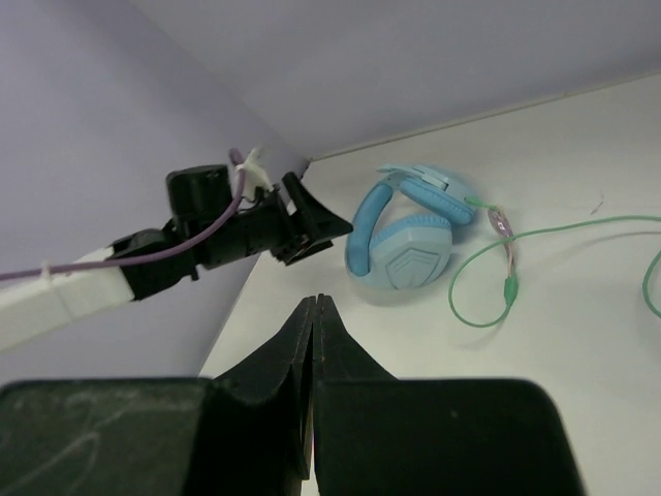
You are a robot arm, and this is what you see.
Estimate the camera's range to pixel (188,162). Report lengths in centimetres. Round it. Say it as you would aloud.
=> Eighty-five centimetres
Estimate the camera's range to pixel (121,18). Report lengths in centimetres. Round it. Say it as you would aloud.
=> Seventy-six centimetres
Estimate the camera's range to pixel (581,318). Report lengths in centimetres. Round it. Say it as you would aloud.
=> Thirty-eight centimetres
